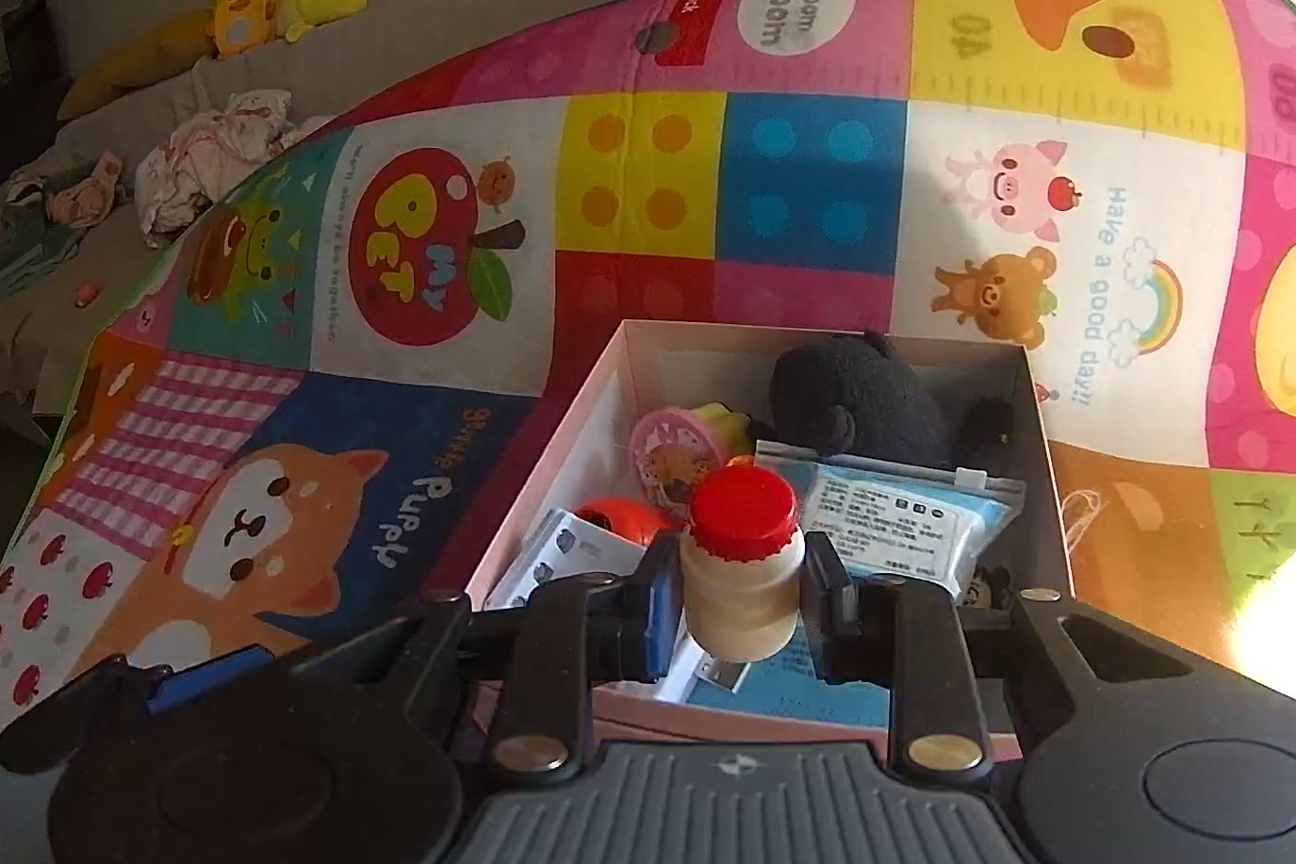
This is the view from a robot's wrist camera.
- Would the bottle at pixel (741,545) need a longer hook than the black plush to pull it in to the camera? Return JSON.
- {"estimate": "no"}
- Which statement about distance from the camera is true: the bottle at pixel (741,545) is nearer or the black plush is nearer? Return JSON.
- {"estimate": "the bottle is nearer"}
